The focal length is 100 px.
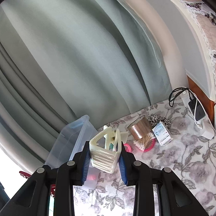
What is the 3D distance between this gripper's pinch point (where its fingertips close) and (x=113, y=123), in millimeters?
424

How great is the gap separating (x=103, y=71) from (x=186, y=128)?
0.38 meters

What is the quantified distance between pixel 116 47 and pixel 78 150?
0.36m

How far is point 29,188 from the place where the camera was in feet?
0.12

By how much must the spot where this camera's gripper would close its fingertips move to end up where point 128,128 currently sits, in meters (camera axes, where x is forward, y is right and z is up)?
(0.243, 0.080, -0.026)

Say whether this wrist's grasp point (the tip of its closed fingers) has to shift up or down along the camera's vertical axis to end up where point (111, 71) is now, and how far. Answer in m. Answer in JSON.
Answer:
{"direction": "up", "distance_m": 0.185}

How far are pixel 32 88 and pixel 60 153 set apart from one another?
1.245 feet

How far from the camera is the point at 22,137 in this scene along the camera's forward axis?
1.000 feet

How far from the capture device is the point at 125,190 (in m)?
0.24

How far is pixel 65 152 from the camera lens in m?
0.45

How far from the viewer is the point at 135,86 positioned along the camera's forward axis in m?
0.39

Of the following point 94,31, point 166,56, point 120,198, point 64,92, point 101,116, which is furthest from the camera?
point 101,116

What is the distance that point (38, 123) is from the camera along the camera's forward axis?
443mm

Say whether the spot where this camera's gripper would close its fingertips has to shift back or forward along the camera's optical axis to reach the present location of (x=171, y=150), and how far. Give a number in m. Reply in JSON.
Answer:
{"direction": "forward", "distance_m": 0.133}

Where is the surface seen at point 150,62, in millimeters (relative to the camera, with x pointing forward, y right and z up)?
(336, 162, 173)

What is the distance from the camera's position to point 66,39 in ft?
1.00

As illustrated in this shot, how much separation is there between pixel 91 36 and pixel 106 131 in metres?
0.32

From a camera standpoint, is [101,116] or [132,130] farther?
[101,116]

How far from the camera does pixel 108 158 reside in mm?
101

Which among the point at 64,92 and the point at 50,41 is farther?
the point at 64,92

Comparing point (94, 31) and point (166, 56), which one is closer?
point (94, 31)

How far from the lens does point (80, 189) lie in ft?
1.05

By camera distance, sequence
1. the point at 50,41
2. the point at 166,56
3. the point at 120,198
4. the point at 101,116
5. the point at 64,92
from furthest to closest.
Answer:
1. the point at 101,116
2. the point at 64,92
3. the point at 166,56
4. the point at 50,41
5. the point at 120,198

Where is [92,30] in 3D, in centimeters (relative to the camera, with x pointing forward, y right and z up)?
(26.8, -4.8, 26.2)

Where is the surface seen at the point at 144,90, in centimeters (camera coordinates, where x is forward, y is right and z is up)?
(41.6, 15.6, 7.8)

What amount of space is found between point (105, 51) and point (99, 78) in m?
0.13

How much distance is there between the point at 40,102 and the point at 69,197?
55.2 centimetres
